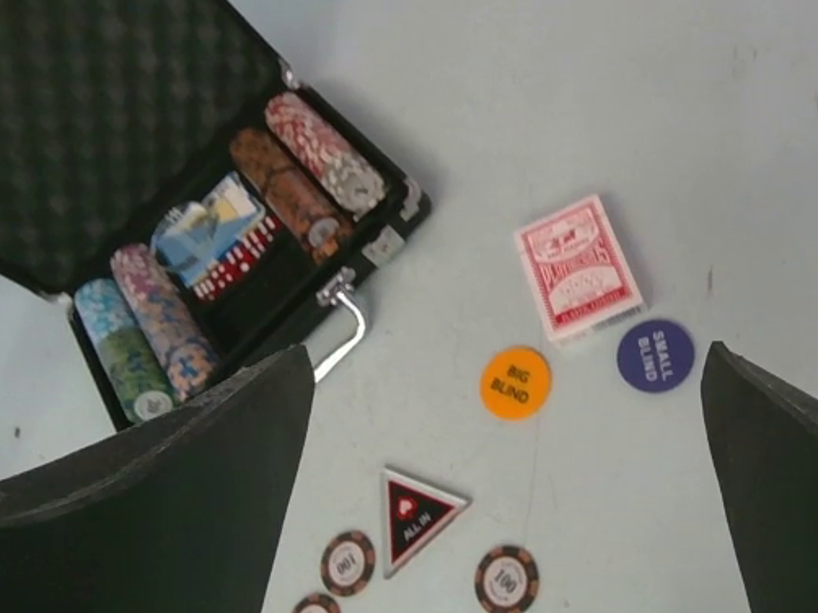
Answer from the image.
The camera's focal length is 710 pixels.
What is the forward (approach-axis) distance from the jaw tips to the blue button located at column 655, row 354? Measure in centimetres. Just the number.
16.1
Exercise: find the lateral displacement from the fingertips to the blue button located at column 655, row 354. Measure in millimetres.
right by 92
